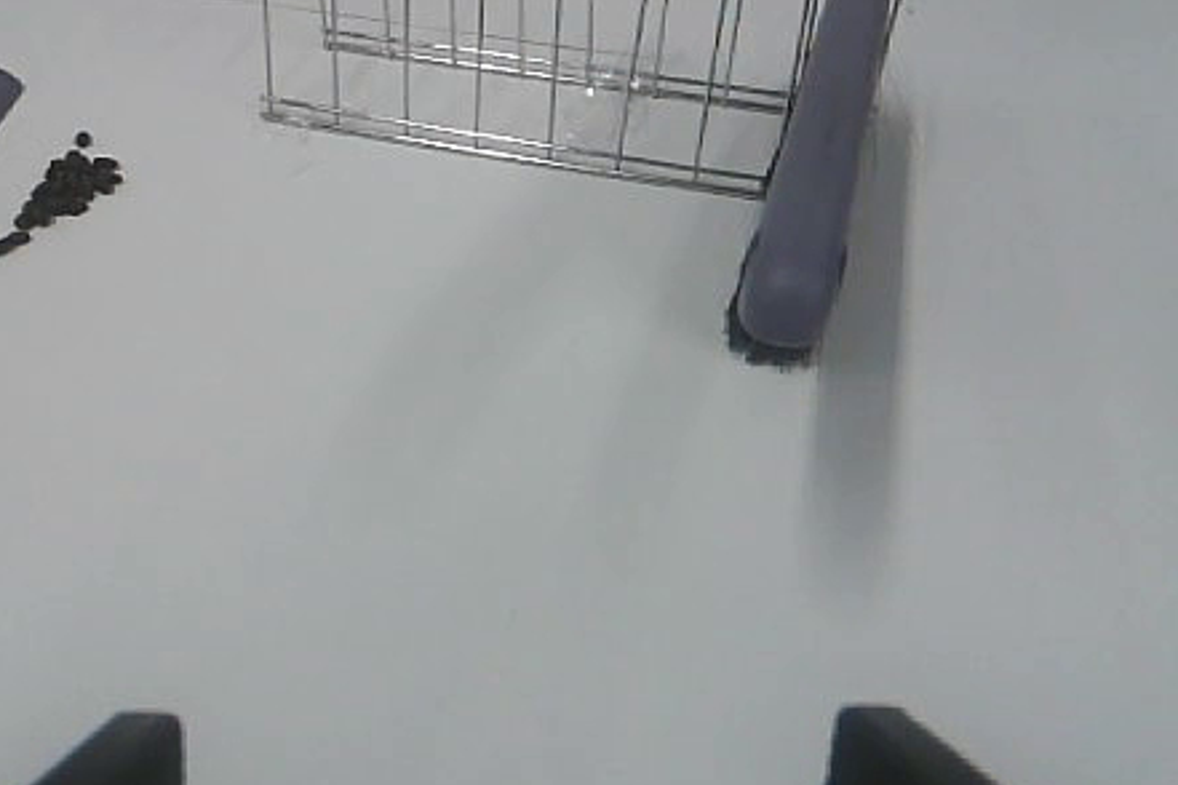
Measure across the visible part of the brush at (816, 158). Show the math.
Real size ~ 3.2 cm
Edge pixels: (776, 148), (858, 169)
Size in pixels = sqrt((858 - 776)**2 + (169 - 148)**2) = 85 px
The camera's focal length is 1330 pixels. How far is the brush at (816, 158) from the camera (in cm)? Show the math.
Depth = focal length * real size / size in pixels = 1330 * 3.2 / 85 = 50.1 cm
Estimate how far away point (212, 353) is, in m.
0.54
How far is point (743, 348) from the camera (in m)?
0.56
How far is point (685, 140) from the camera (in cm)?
66.9
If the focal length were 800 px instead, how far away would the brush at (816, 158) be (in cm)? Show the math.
Depth = focal length * real size / size in pixels = 800 * 3.2 / 85 = 30.1 cm
